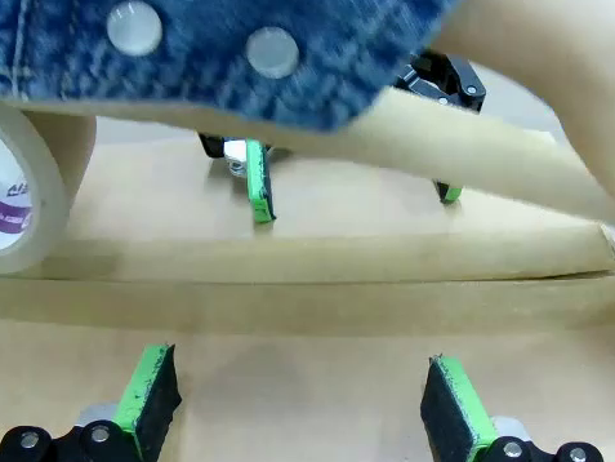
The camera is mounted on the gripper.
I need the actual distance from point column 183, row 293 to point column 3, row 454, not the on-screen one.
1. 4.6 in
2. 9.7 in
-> 1. 4.6 in
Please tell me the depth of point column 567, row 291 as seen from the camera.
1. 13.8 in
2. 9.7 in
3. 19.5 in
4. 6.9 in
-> 4. 6.9 in
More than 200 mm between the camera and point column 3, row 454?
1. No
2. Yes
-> 1. No
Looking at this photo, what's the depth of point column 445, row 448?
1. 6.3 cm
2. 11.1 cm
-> 2. 11.1 cm
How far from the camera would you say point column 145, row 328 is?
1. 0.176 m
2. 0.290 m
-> 1. 0.176 m
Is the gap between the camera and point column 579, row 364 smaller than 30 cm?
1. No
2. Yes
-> 2. Yes
